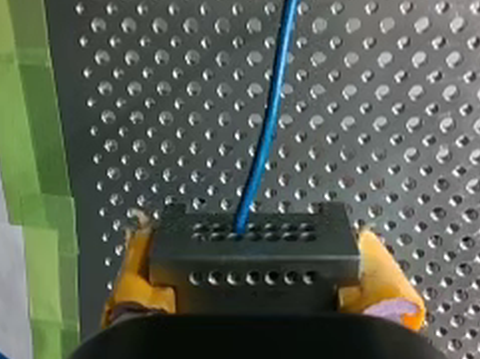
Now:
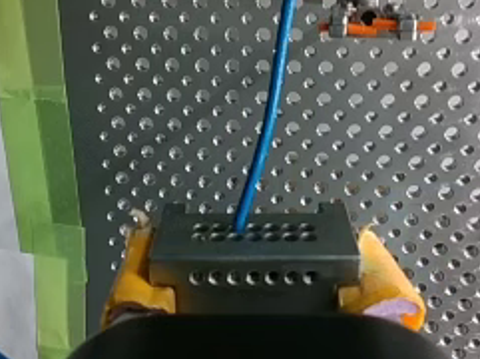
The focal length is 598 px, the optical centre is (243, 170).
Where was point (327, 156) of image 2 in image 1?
[322, 119]
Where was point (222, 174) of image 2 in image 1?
[213, 140]
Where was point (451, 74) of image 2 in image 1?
[449, 30]
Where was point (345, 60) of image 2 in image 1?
[340, 17]
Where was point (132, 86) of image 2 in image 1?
[119, 49]
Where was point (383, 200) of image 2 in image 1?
[380, 164]
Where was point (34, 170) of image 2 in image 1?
[20, 138]
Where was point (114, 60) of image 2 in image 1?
[99, 22]
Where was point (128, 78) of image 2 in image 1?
[114, 41]
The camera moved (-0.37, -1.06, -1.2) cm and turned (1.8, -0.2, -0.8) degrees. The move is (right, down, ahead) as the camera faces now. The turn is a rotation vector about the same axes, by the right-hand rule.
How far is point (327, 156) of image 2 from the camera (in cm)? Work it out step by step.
Match in image 1: (322, 119)
Lens distortion: small
Without the rotation = (322, 119) rotated by (-1.8, 0.2, 0.8) degrees = (325, 139)
Shift in y = 139 − 156 = -17 px
Pixels from centre = 139 − 170 = -31 px
Depth = (focal length × move down − pixels from centre × move ahead) ÷ shift = (598 × (-1.06) − (-31) × (-1.2)) ÷ (-17) = (-633.88 − 37.2) ÷ (-17) = -671.08 ÷ (-17) = 39.5 cm
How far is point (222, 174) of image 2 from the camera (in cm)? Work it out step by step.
Match in image 1: (213, 140)
Lens distortion: small
Without the rotation = (213, 140) rotated by (-1.8, 0.2, 0.8) degrees = (215, 158)
Shift in y = 158 − 174 = -16 px
Pixels from centre = 158 − 170 = -12 px
Depth = (focal length × move down − pixels from centre × move ahead) ÷ shift = (598 × (-1.06) − (-12) × (-1.2)) ÷ (-16) = (-633.88 − 14.4) ÷ (-16) = -648.28 ÷ (-16) = 40.5 cm
